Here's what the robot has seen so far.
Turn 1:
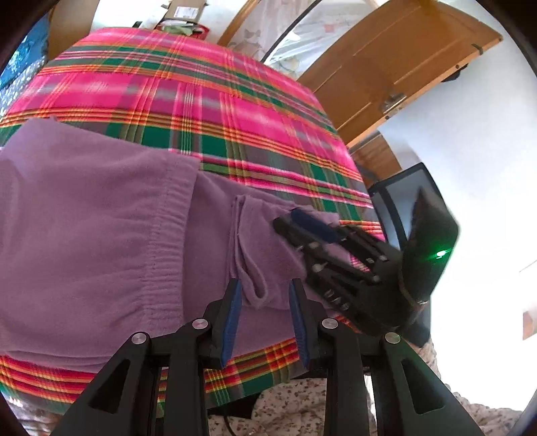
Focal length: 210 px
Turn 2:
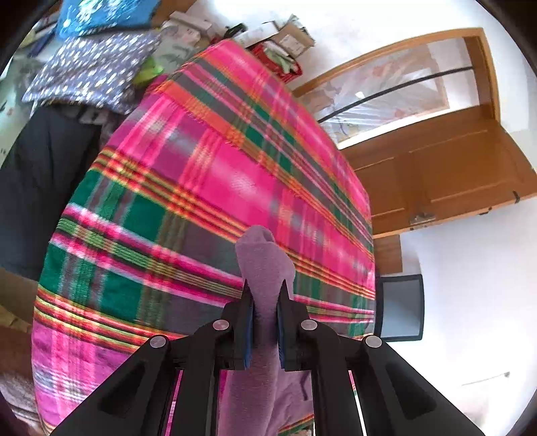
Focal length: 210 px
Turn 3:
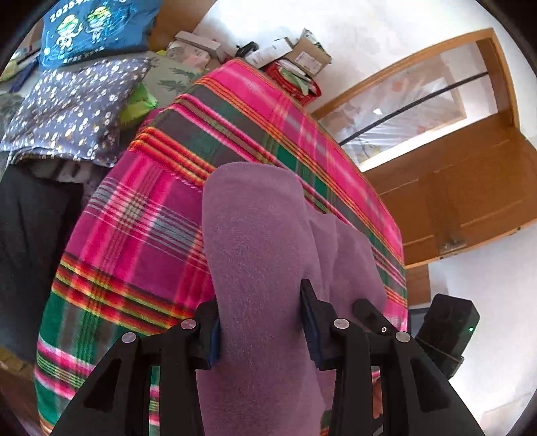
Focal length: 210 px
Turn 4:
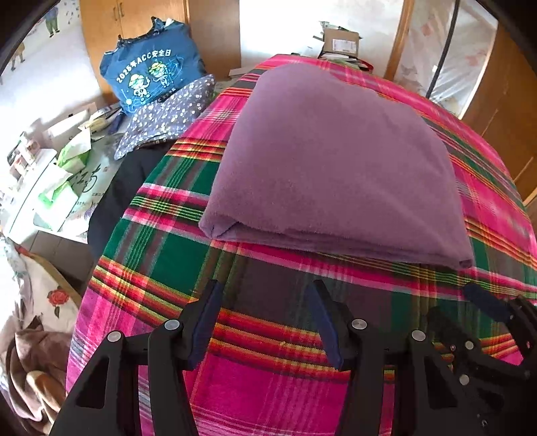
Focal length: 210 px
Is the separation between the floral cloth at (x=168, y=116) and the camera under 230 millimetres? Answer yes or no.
no

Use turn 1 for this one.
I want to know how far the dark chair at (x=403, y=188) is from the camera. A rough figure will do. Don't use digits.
nine hundred ninety millimetres

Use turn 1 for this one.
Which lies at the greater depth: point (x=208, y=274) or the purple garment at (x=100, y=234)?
point (x=208, y=274)

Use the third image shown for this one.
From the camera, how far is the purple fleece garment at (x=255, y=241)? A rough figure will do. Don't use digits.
one hundred eight millimetres

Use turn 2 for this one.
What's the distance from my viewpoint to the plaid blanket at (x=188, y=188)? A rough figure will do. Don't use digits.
two hundred seven millimetres

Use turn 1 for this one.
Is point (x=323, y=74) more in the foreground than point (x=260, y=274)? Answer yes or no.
no

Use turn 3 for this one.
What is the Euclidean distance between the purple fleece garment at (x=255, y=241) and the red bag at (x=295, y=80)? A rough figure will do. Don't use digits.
one thousand seven millimetres

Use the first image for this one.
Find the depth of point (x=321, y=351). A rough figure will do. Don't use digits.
sixty-seven millimetres

